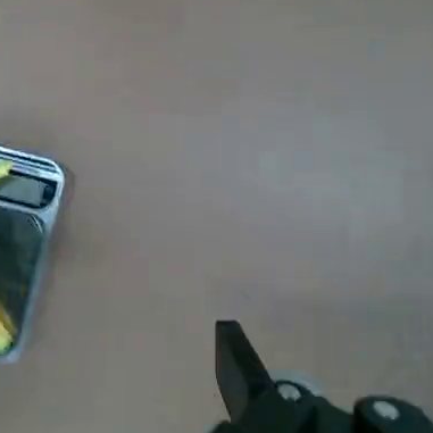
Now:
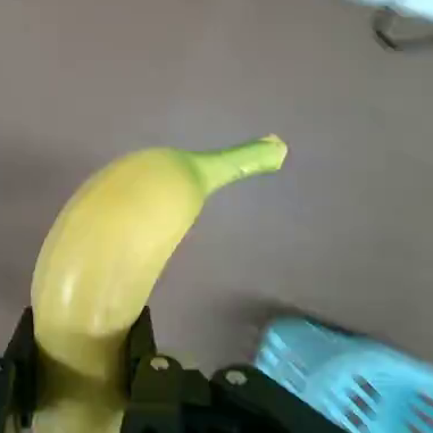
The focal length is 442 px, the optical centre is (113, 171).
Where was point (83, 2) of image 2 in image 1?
[350, 48]
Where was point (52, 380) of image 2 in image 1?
moved
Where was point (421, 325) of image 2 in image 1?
out of view
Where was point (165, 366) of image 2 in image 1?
on the gripper
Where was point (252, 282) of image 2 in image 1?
out of view
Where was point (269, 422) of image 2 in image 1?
on the gripper
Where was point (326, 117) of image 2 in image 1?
out of view
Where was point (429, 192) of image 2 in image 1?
out of view
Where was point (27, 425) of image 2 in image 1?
on the gripper
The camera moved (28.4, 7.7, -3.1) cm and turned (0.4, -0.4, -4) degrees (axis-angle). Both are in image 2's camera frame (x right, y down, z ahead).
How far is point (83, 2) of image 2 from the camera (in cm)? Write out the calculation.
Same point in image 1: (350, 48)
Lens distortion: small
Corrected for the turn = (350, 48) rotated by (-0.4, 0.4, 4) degrees = (361, 68)
Parallax in x = 361 - 83 = 278 px
Pixels from centre = 361 - 113 = 248 px
Depth = (focal length · move right - pixels from centre · move ahead) / parallax = (442 · 28.4 - 248 · (-3.1)) / 278 = (12552.8 - (-768.8)) / 278 = 13321.6 / 278 = 47.9 cm
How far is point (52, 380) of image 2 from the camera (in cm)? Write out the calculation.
Same point in image 1: it moved, so can't triangulate
Estimated depth ≈ 12.4 cm
